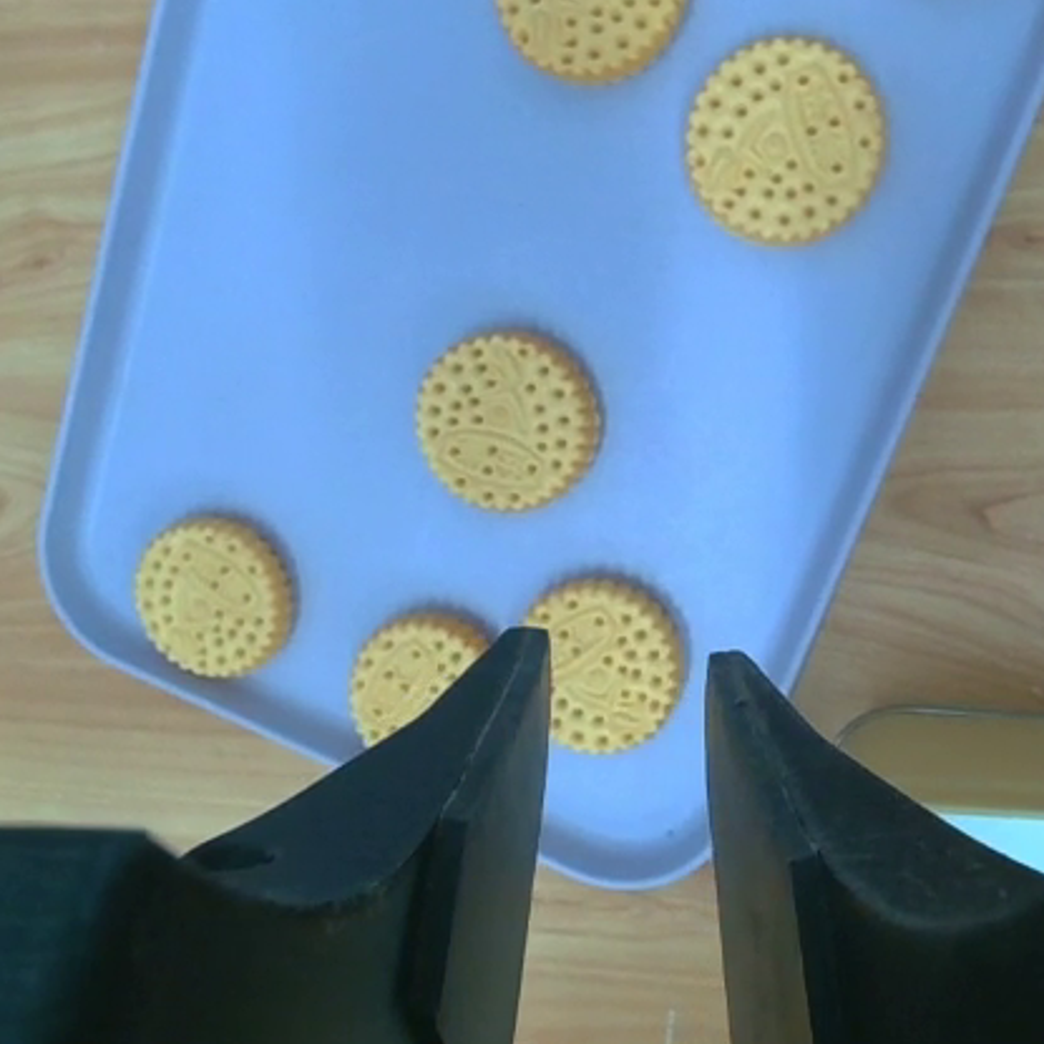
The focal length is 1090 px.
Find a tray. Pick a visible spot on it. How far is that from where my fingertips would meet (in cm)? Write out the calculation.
Where the fingertips would meet: pixel (623, 664), depth: about 14.9 cm
Tray: pixel (391, 197), depth: about 29.1 cm
Ahead = object depth - fingertip depth = 29.1 - 14.9 = 14.2 cm
Right of the fingertips: about -6.3 cm
Down from the fingertips: about -10.7 cm
Total distance = sqrt(ahead^2 + right^2 + down^2) = sqrt(14.2^2 + (-6.3)^2 + (-10.7)^2) = 18.9 cm
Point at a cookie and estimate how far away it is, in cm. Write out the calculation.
Location: (783, 139)
Edges: (786, 38), (786, 242)
Size in pixels = 242 - 38 = 204 px
Real size: about 4.8 cm
Distance from the camera = focal length * real size / size in pixels = 1090 * 4.8 / 204 = 25.6 cm
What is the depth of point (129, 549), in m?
0.328
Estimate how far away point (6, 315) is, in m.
0.326
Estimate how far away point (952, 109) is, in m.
0.257
